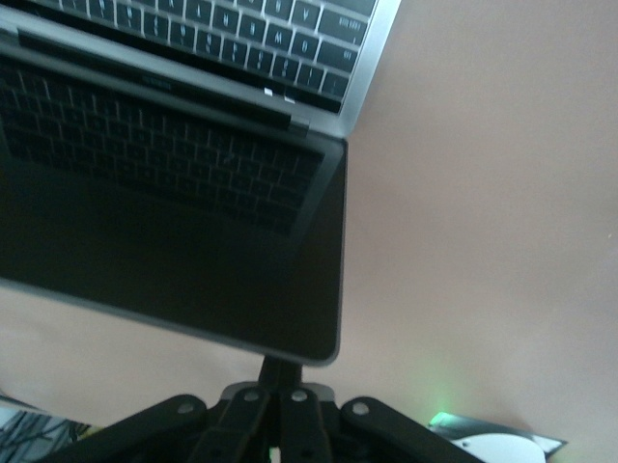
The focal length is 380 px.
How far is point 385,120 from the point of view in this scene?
11.42 inches

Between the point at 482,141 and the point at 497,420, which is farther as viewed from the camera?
the point at 497,420

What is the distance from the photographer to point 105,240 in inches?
5.76

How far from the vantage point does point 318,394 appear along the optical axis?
5.08 inches

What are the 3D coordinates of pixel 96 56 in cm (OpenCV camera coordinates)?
(-15.9, -13.1, 27.4)

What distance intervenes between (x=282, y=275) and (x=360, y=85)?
17.3 centimetres

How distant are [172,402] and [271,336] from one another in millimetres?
37

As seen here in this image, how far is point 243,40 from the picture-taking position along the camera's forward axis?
10.10 inches

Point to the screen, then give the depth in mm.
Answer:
(174, 212), 172 mm

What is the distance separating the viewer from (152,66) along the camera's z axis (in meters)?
0.272

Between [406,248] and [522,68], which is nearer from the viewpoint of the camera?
[522,68]

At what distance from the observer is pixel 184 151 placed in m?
0.218

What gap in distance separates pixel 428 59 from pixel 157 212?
213 mm

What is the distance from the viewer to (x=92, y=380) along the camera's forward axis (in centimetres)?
52.7

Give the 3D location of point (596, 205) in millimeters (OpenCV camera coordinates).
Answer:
(245, -23, 318)

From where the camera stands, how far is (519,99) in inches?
10.81

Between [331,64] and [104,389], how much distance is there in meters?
0.541

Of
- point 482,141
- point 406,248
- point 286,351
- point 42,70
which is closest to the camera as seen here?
point 286,351
